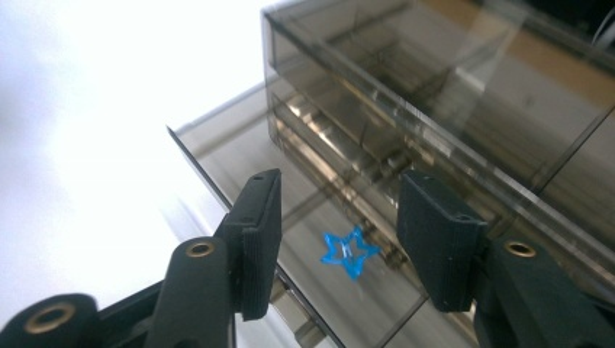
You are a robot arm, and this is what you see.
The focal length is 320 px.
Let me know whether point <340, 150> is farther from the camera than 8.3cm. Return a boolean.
true
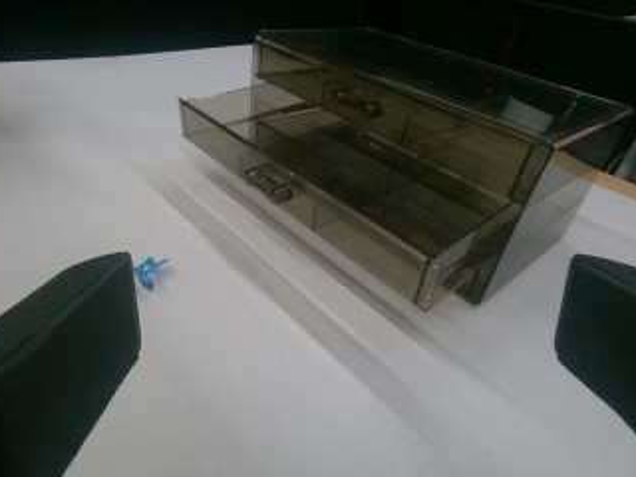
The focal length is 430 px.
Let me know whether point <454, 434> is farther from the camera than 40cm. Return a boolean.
false
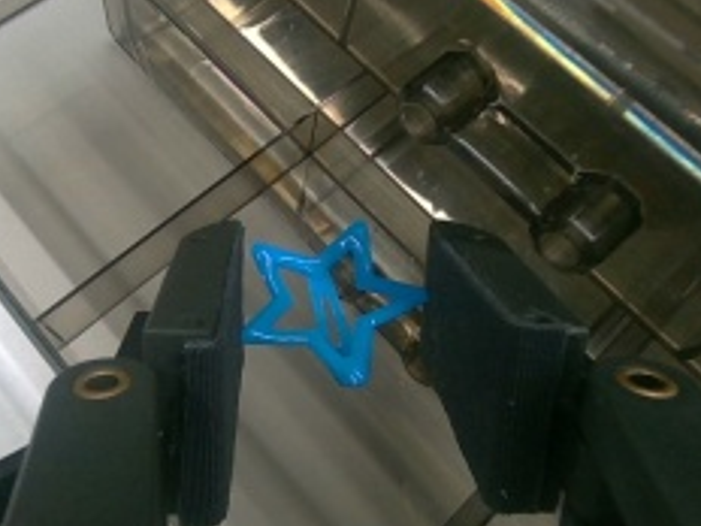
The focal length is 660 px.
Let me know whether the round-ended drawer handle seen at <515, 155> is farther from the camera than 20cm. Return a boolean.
false
